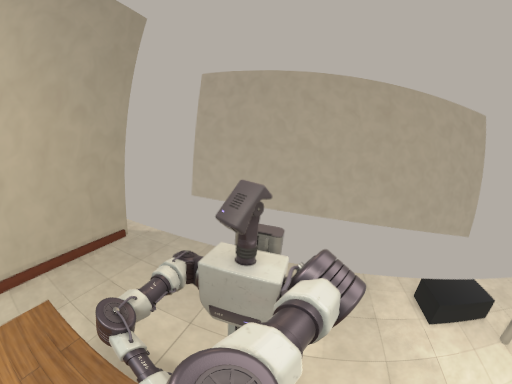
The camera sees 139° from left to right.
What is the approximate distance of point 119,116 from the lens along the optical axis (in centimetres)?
262.5

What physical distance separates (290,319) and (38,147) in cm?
290.7

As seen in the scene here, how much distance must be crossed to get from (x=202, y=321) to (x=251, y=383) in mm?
1974

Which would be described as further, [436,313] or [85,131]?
[85,131]

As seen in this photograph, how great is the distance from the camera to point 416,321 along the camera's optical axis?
5.110 feet

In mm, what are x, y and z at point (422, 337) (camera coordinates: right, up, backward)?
(1702, -1487, -1308)

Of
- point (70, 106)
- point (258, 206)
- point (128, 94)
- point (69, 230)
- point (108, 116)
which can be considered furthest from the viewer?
point (128, 94)

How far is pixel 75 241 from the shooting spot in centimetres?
212.0

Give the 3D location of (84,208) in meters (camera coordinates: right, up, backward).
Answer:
(-2.395, -0.230, -2.266)

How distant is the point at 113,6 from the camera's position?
1.720 m

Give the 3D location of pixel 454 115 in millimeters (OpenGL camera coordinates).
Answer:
(5544, 2137, -3760)

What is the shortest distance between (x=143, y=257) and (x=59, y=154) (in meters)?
1.801

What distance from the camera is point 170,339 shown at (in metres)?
1.373

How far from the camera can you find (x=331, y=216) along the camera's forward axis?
208.10 inches

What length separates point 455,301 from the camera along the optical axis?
54.56 inches

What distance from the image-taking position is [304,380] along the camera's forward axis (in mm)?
1098

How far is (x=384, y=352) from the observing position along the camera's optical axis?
4.133 ft

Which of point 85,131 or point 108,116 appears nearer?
point 85,131

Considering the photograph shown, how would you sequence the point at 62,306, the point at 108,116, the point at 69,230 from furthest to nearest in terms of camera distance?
the point at 108,116, the point at 69,230, the point at 62,306

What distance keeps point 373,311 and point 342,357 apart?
813 millimetres

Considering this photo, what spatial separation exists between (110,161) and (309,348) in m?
3.427

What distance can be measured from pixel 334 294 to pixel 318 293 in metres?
0.028

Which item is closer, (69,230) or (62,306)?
(62,306)
